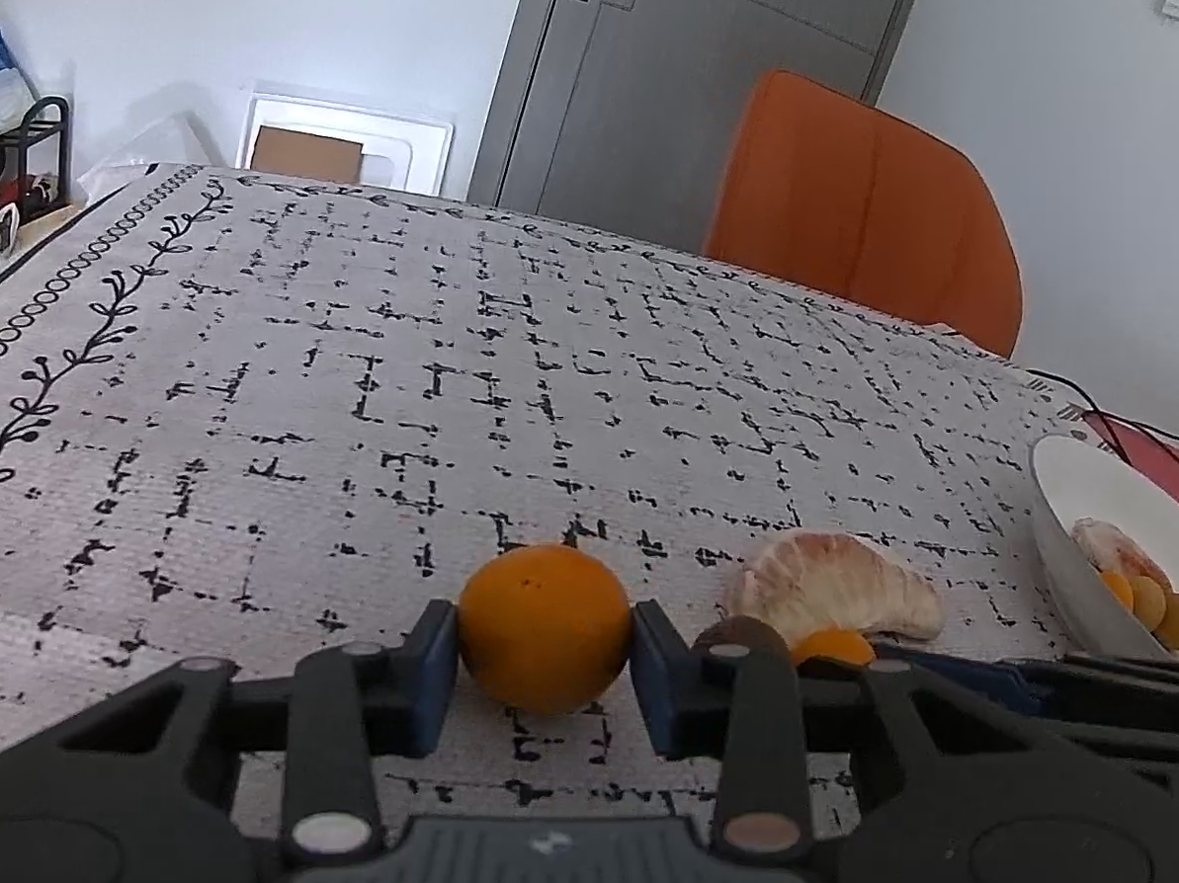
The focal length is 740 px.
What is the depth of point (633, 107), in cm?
151.1
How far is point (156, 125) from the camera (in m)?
1.271
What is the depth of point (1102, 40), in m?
0.850
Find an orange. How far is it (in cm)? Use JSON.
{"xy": [542, 615], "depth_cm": 13.7}
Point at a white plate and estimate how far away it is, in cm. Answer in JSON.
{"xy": [1079, 482], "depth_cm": 31.5}
